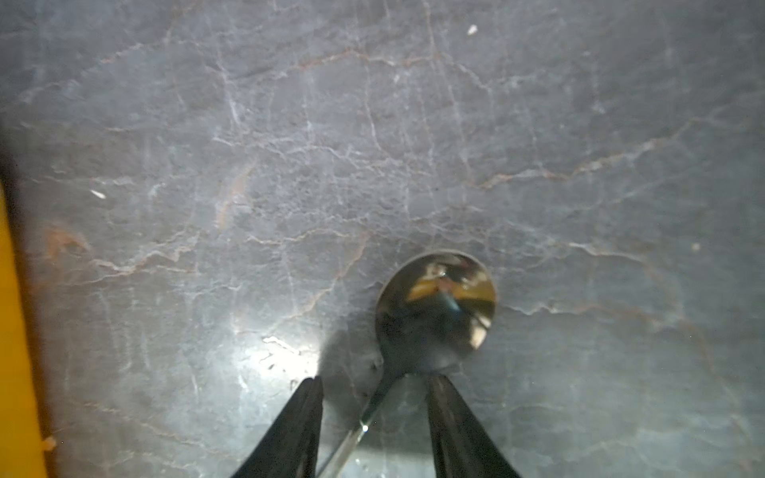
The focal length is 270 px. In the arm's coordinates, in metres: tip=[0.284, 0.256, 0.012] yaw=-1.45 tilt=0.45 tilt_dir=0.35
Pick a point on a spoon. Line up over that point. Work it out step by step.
Spoon: pixel (436, 301)
Where the gripper would land: (377, 384)
Error right in the image: about 0.021 m
Error up in the image: about 0.031 m
Image right, in the arm's axes = (cos(yaw), sin(yaw)) = (cos(-1.45), sin(-1.45)) = (0.121, -0.993)
Image up, in the arm's axes = (-sin(yaw), cos(yaw)) = (0.993, 0.121)
Move = error right * image right + error up * image up = 0.021 * (0.121, -0.993) + 0.031 * (0.993, 0.121) = (0.033, -0.017) m
Target = tip + move = (0.284, 0.256) + (0.033, -0.017) = (0.317, 0.239) m
Distance to move = sqrt(0.033^2 + (-0.017)^2) = 0.037 m
Lined up before moving (within 0.02 m)? 0.037 >= 0.02, so no
